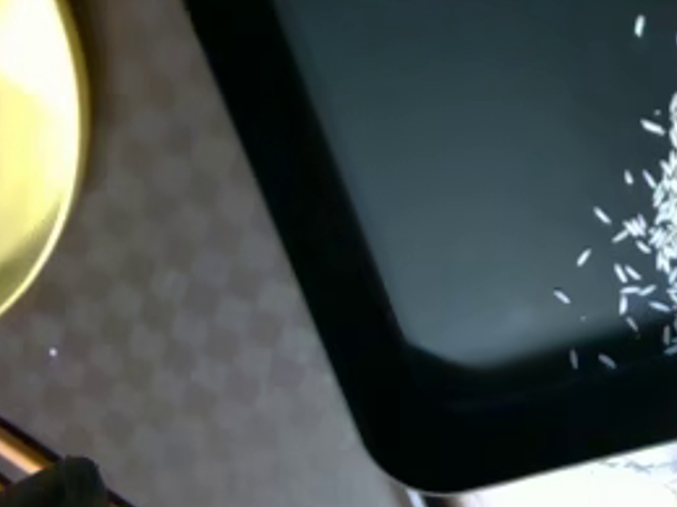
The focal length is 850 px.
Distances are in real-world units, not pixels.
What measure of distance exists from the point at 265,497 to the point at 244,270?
88mm

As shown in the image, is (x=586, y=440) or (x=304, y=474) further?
(x=304, y=474)

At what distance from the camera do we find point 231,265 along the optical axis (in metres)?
0.306

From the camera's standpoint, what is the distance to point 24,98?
1.015ft

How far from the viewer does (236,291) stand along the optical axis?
12.12 inches

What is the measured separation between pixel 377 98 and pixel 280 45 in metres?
0.034

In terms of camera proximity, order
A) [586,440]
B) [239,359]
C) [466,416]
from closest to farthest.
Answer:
[586,440] < [466,416] < [239,359]

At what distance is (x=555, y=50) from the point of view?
0.253 meters

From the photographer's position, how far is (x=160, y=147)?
30.1 centimetres

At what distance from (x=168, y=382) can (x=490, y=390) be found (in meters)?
0.117

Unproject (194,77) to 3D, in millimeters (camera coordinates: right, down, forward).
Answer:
(-45, -58, 291)

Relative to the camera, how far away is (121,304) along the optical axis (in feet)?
1.059

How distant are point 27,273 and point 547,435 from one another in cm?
18.3

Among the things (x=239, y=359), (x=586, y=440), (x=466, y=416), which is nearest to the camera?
(x=586, y=440)

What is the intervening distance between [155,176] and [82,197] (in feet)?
0.094

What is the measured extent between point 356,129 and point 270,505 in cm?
14.6

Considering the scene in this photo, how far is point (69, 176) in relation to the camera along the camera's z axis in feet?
0.992

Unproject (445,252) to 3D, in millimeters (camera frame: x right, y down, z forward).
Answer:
(36, 0, 282)

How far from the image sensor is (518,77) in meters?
0.258

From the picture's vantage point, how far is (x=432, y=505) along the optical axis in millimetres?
313

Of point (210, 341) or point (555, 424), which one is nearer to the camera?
point (555, 424)

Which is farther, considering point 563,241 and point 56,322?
point 56,322

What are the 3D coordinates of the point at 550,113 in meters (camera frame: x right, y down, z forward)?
(0.066, -0.044, 0.258)
